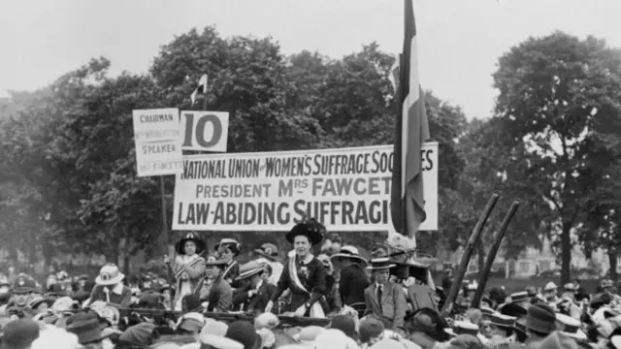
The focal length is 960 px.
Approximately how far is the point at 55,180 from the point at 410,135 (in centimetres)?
3212

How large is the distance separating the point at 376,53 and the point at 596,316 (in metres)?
34.8

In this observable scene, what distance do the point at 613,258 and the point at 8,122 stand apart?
30.2 meters

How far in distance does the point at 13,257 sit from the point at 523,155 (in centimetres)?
3458

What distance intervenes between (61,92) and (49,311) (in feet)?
119

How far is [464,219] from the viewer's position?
48.0 m

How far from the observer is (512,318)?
28.3 ft

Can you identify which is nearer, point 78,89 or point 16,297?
point 16,297

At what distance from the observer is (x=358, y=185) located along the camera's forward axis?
48.8 feet

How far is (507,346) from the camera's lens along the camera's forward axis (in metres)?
7.77

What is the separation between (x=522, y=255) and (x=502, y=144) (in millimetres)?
30692

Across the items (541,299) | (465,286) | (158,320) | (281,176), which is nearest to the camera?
(158,320)

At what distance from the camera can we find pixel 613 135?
4156 cm

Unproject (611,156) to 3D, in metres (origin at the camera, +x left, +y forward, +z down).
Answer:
(-13.13, 41.94, -0.78)

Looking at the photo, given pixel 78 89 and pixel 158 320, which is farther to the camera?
pixel 78 89

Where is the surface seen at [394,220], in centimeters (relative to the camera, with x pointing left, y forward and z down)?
(-114, 1309, 63)

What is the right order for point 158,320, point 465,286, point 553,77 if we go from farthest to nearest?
point 553,77
point 465,286
point 158,320

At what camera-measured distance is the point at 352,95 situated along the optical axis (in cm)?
4331

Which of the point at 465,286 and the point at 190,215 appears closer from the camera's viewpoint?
the point at 190,215

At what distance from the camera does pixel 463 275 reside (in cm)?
1057

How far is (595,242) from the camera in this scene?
141 ft

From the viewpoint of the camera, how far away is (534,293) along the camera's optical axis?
17.7 meters

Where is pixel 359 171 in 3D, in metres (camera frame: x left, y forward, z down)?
(-0.76, 14.92, -0.05)
